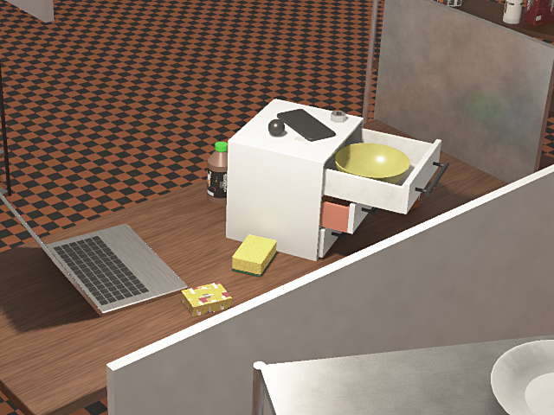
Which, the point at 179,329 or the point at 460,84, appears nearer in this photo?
the point at 179,329

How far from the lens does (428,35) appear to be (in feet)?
9.875

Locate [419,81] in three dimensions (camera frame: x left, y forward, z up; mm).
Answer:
(-394, 3089, 349)

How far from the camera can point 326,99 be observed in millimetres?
4862

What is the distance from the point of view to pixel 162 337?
2.291m

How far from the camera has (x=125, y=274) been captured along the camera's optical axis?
2466mm

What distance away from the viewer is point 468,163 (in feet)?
9.972

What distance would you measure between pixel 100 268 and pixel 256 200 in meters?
0.386

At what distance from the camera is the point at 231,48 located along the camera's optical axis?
17.503 feet

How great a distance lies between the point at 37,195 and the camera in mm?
4011

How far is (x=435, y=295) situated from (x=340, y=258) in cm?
36.3

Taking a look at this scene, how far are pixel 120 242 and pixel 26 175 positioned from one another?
65.57 inches

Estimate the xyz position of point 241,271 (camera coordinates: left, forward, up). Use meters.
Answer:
(0.081, 2.513, -0.145)

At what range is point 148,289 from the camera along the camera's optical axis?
2.422 metres

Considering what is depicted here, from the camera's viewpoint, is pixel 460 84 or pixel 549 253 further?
pixel 460 84

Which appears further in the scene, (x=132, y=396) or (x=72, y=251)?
(x=72, y=251)

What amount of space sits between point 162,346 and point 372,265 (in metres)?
0.480
